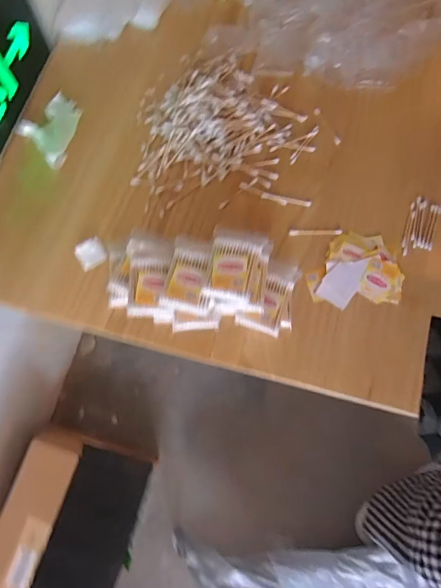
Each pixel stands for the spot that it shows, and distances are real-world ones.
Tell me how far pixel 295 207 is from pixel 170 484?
2.321 ft

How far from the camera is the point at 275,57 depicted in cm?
68.7

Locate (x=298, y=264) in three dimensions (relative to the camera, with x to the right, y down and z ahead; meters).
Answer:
(0.109, -0.041, 0.568)

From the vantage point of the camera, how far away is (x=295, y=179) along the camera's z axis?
61.2 centimetres

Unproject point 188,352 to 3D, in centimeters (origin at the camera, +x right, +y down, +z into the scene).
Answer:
(-4.2, 7.7, 53.3)

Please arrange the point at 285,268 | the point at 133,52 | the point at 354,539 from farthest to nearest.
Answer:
the point at 354,539 → the point at 133,52 → the point at 285,268

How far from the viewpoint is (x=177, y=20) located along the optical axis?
74.2 cm

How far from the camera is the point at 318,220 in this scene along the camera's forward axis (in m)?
0.595

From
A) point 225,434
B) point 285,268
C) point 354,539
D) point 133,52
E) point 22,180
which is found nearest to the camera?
point 285,268

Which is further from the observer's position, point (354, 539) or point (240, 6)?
point (354, 539)

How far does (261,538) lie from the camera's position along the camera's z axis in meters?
0.910

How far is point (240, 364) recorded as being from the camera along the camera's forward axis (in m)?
0.517

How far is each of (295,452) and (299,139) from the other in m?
0.708

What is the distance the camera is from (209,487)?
953 millimetres

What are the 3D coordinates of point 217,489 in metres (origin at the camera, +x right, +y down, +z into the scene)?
(-0.007, 0.457, 0.951)

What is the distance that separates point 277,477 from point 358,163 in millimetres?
715

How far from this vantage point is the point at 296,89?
0.669 m

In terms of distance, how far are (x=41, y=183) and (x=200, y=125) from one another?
0.264 meters

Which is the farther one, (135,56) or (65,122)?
(135,56)

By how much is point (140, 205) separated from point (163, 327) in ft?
0.629

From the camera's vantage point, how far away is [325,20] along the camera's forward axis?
2.232 ft

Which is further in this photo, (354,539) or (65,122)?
(354,539)

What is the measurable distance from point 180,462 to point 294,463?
0.884 feet
